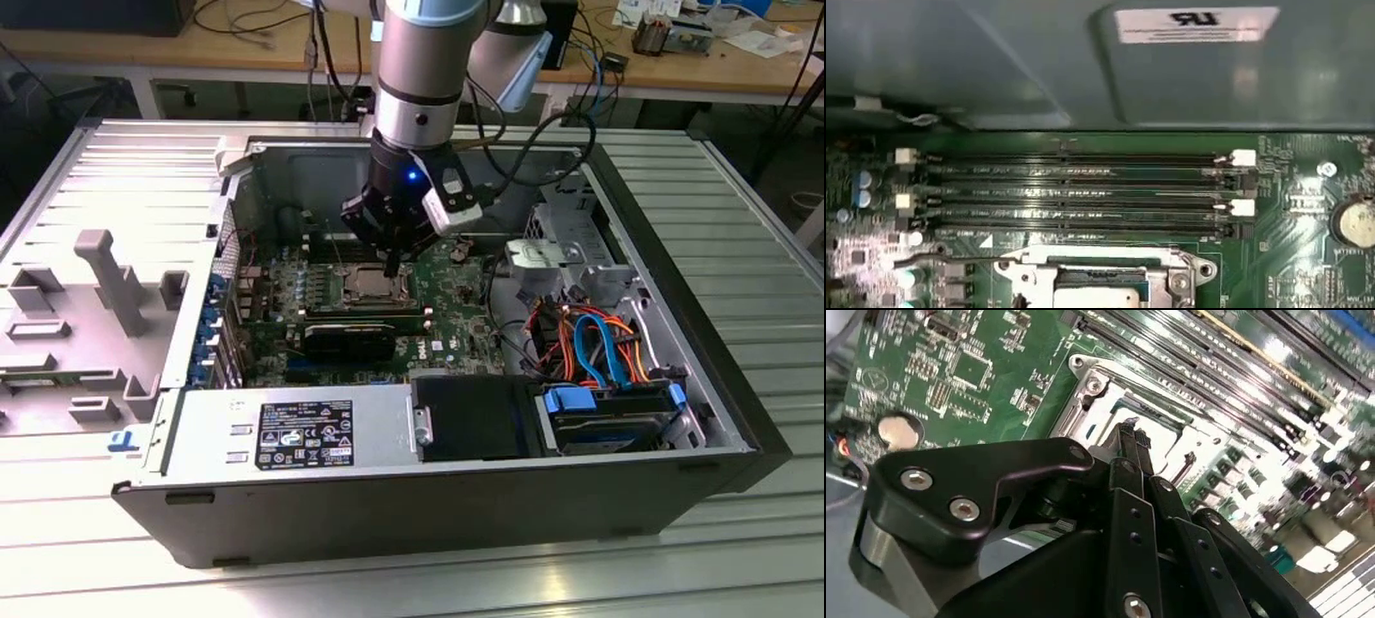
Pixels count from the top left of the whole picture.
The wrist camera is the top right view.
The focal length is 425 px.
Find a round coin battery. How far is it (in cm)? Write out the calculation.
Pixel: (1361, 223)
Endpoints: (1351, 247), (1369, 197)
Span in the image = √((1369 − 1351)² + (247 − 197)²) = 53 px
Actual span ≈ 2.2 cm
Depth = focal length × actual span ÷ span in the image = 425 × 2.2 ÷ 53 = 17.6 cm
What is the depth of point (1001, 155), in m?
0.199
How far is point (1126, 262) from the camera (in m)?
0.194
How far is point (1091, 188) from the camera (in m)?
0.195
